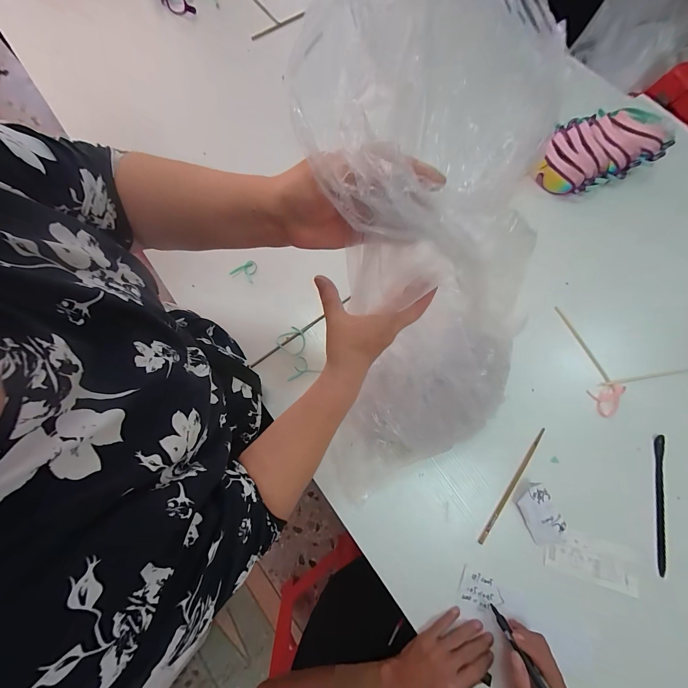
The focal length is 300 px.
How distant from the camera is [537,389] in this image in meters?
0.572

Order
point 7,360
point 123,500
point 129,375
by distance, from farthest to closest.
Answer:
point 129,375
point 123,500
point 7,360

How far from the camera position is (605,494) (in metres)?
0.520

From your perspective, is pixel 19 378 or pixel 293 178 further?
pixel 293 178

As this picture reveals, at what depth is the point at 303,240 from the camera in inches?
11.08

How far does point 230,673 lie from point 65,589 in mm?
1380

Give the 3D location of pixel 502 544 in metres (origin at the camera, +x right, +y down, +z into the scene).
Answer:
(0.264, 0.334, 0.496)

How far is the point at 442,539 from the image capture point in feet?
1.633

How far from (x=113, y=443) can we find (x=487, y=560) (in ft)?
1.863

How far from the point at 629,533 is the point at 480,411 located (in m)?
0.334

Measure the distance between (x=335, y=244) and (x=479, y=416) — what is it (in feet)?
1.218

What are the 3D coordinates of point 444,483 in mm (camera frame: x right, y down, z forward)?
(175, 242, 517)

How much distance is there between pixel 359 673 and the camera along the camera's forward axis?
0.452 m

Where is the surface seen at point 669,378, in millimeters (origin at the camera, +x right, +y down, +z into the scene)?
(614, 64, 562)

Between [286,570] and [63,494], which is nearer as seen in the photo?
[63,494]

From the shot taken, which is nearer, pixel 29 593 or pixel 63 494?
pixel 29 593

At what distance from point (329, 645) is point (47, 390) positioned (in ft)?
2.360

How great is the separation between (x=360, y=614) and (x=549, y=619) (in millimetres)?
361

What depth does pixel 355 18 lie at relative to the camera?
0.662 feet

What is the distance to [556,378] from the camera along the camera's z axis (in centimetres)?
57.7

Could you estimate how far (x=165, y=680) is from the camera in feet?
3.075

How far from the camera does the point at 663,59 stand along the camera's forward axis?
142.3 centimetres

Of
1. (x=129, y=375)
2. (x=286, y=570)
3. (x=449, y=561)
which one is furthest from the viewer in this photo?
(x=286, y=570)
